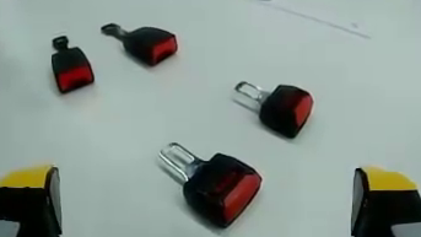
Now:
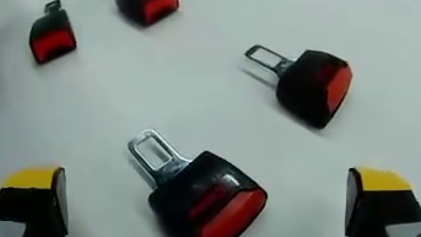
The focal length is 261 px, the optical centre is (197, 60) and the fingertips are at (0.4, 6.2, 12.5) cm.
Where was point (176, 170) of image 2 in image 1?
[198, 167]
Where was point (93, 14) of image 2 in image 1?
[104, 53]
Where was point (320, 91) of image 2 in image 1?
[290, 113]
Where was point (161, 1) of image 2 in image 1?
[164, 46]
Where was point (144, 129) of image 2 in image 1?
[169, 142]
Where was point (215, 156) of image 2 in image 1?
[225, 155]
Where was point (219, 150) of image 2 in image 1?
[225, 152]
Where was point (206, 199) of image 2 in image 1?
[225, 180]
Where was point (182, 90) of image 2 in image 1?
[189, 115]
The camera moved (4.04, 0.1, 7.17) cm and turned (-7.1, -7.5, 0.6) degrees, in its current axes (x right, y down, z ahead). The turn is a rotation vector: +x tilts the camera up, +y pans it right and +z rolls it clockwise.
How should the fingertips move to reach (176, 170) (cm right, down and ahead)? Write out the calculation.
Same point in image 1: (198, 167)
Lens distortion: small
Without the rotation = (198, 167) rotated by (7.1, 7.5, -0.6) degrees = (233, 131)
Parallax in x = 233 - 176 = 57 px
Pixels from centre = 233 - 197 = 36 px
Depth = (focal length · move right - pixels from centre · move ahead) / parallax = (261 · 4.04 - 36 · 7.17) / 57 = (1054.44 - 258.12) / 57 = 796.32 / 57 = 14.0 cm
Right of the camera ≈ -1.2 cm
Down from the camera ≈ 6.2 cm
Offset = (right, down, depth) - fingertips = (-1.2, 6.2, 14.0) - (0.4, 6.2, 12.5) = (-1.6, 0.0, 1.5) cm
If I closed now, would that point be between the fingertips? maybe
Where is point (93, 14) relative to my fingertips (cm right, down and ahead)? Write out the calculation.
Same point in image 1: (104, 53)
Lens distortion: small
Without the rotation = (104, 53) rotated by (7.1, 7.5, -0.6) degrees = (140, 22)
Parallax in x = 140 - 93 = 47 px
Pixels from centre = 140 - 197 = -57 px
Depth = (focal length · move right - pixels from centre · move ahead) / parallax = (261 · 4.04 - (-57) · 7.17) / 47 = (1054.44 - (-408.69)) / 47 = 1463.13 / 47 = 31.1 cm
Right of the camera ≈ -13.3 cm
Down from the camera ≈ -5.9 cm
Offset = (right, down, depth) - fingertips = (-13.3, -5.9, 31.1) - (0.4, 6.2, 12.5) = (-13.7, -12.1, 18.6) cm
If I closed now, would that point be between the fingertips? no
